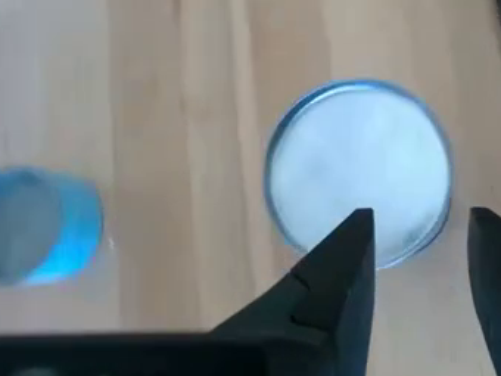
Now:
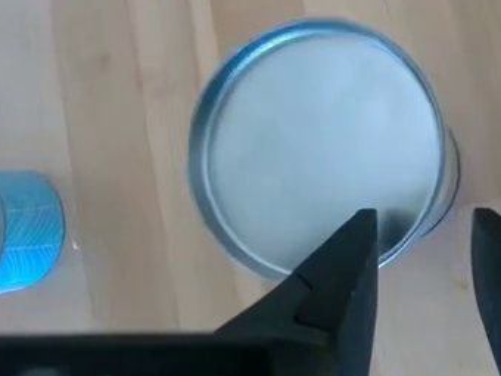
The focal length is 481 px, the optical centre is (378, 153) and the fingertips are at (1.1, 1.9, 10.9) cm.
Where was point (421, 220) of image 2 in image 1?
[425, 235]
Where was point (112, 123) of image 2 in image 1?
[156, 139]
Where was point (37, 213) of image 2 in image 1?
[84, 214]
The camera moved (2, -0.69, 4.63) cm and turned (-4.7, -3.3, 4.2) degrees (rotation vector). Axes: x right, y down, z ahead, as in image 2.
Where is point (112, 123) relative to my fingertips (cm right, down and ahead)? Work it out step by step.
In image 1: (156, 139)
Lens distortion: small
With the camera's turn undone = (156, 139) rotated by (4.7, 3.3, -4.2) degrees = (186, 115)
Disparity in x = 186 − 112 = 74 px
Pixels from centre = 186 − 378 = -192 px
Depth = (focal length × move right − pixels from centre × move ahead) / disparity = (481 × 2 − (-192) × 4.63) / 74 = (962 − (-888.96)) / 74 = 1850.96 / 74 = 25.0 cm
Right of the camera = (x − centre x) × depth / focal length = (112 − 378) × 25.0 / 481 = -13.8 cm
Down from the camera = (y − centre y) × depth / focal length = (123 − 153) × 25.0 / 481 = -1.6 cm
From the fingertips = (right, down, depth) − fingertips = (-13.8, -1.6, 25.0) − (1.1, 1.9, 10.9) = (-14.9, -3.5, 14.1) cm
Would the fingertips close on that exact spot? no
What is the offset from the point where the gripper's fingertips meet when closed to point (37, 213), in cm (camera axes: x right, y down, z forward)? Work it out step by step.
In image 1: (84, 214)
Lens distortion: small
With the camera's turn undone = (84, 214) rotated by (4.7, 3.3, -4.2) degrees = (127, 192)
Disparity in x = 127 − 37 = 90 px
Pixels from centre = 127 − 378 = -251 px
Depth = (focal length × move right − pixels from centre × move ahead) / disparity = (481 × 2 − (-251) × 4.63) / 90 = (962 − (-1162.13)) / 90 = 2124.13 / 90 = 23.6 cm
Right of the camera ≈ -16.9 cm
Down from the camera ≈ 3.0 cm
From the fingertips = (right, down, depth) − fingertips = (-16.9, 3.0, 23.6) − (1.1, 1.9, 10.9) = (-18.0, 1.1, 12.7) cm
Would the fingertips close on that exact spot? no
